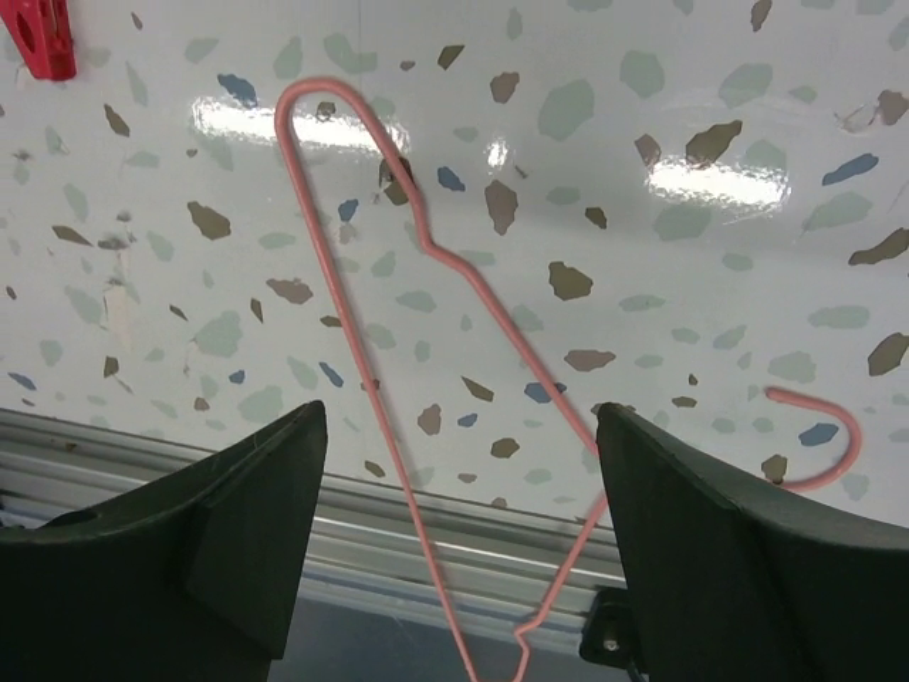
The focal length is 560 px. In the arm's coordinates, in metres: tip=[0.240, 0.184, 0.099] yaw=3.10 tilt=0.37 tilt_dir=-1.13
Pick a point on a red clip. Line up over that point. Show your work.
Red clip: at (46, 57)
Spot straight below the gripper: (502, 275)
Offset right in the image ≈ -0.163 m
Offset up in the image ≈ 0.079 m
Image right, in the arm's axes = (cos(yaw), sin(yaw)) = (cos(3.10), sin(3.10)) = (-0.999, 0.042)
Image up, in the arm's axes = (-sin(yaw), cos(yaw)) = (-0.042, -0.999)
Move = offset right * image right + offset up * image up = -0.163 * (-0.999, 0.042) + 0.079 * (-0.042, -0.999) = (0.160, -0.086) m
Target = tip + move = (0.240, 0.184) + (0.160, -0.086) = (0.400, 0.098) m
Length of the move = sqrt(0.160^2 + (-0.086)^2) = 0.182 m
Lined up before the move (within 0.02 m)? 0.182 >= 0.02, so no
